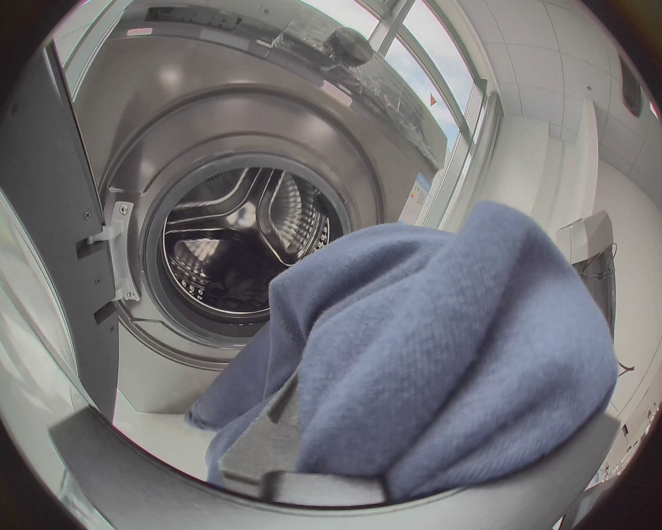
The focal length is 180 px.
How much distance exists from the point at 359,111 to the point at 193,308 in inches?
15.68

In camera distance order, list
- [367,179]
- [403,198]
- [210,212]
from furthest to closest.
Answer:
[210,212]
[403,198]
[367,179]

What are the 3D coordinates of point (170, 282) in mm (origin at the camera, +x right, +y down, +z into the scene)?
(-251, 29, 223)

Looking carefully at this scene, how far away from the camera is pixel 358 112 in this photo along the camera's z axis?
188mm

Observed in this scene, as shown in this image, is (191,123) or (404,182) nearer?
(191,123)

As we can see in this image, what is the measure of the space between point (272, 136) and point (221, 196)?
303mm

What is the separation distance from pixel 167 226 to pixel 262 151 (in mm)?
383

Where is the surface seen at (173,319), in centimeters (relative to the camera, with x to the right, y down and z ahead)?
(-22.8, 8.0, 20.3)

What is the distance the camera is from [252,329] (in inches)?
12.53

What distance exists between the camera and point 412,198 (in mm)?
321

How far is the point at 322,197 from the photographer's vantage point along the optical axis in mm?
251

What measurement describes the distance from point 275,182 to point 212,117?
33.2 cm

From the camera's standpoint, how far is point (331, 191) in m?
0.236

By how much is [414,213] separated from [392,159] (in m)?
0.137

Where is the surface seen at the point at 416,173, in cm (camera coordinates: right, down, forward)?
(16.1, -17.1, 29.3)

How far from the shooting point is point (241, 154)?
0.160 m

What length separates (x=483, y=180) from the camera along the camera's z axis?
5.241 feet

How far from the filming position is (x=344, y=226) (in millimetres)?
276

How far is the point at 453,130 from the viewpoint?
4.519 feet

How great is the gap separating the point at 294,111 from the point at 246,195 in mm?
308

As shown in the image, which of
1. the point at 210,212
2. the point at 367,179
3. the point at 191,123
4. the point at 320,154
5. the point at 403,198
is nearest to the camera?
the point at 191,123

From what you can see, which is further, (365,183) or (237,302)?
(237,302)

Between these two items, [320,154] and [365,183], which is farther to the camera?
[365,183]
